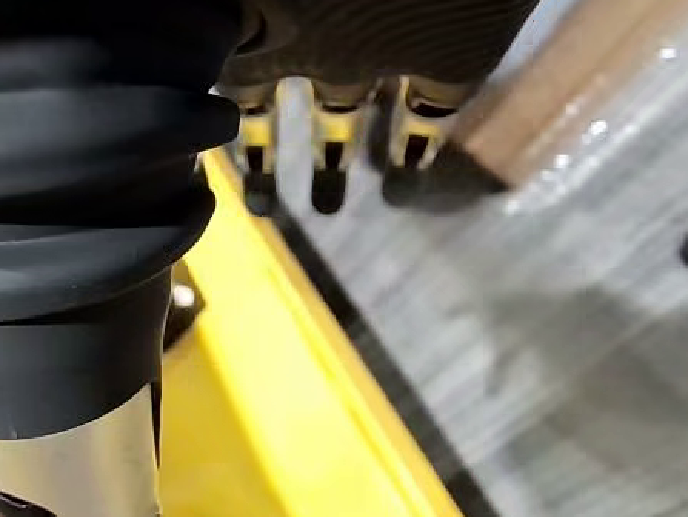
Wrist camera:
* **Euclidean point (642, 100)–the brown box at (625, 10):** 0.088 metres
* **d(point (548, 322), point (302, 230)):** 0.343 metres
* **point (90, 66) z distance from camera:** 0.046 metres
